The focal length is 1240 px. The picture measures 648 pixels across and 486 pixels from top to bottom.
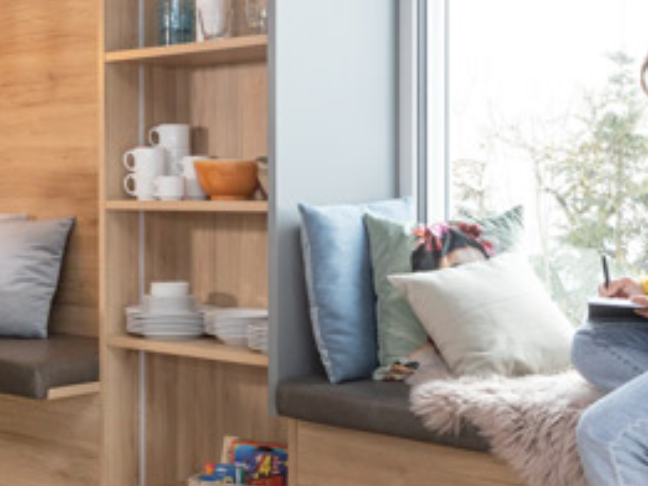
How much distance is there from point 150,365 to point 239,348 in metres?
0.52

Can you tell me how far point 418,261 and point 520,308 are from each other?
30cm

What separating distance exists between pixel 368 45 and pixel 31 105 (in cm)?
142

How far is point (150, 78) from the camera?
3761 mm

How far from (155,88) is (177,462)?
3.83 feet

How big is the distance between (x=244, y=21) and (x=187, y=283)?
31.4 inches

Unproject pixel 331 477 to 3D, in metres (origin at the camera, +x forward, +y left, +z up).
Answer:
(3.09, -0.02, -0.59)

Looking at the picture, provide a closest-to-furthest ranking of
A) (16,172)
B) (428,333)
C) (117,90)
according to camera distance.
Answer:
(428,333)
(117,90)
(16,172)

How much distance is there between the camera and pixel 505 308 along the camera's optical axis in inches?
119

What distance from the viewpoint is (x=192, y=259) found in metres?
3.88

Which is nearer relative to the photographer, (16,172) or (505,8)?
(505,8)

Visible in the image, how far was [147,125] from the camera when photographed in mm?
3758

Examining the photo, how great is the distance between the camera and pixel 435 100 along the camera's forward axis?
3594mm

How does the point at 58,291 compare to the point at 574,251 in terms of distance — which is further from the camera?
the point at 58,291

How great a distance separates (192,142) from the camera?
12.6 feet

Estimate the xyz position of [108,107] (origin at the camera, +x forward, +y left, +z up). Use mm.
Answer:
(3609, 635, 397)

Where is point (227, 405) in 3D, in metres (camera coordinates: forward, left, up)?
(3.76, 0.30, -0.49)

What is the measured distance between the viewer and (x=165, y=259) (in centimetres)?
384

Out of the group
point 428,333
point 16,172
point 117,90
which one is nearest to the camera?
point 428,333

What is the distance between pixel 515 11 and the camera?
3.45 metres

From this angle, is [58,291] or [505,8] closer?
[505,8]

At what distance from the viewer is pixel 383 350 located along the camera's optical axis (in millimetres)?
3148

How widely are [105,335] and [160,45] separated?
0.87 meters
